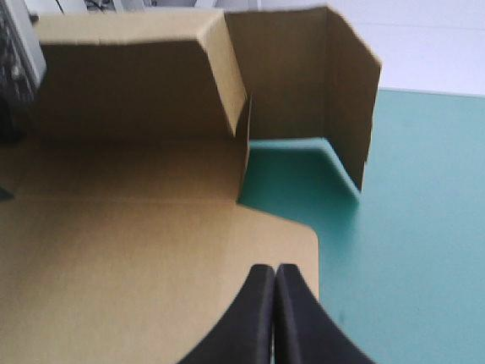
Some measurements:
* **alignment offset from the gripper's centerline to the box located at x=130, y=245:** 153 mm to the left, 151 mm down
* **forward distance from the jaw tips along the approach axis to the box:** 299 mm
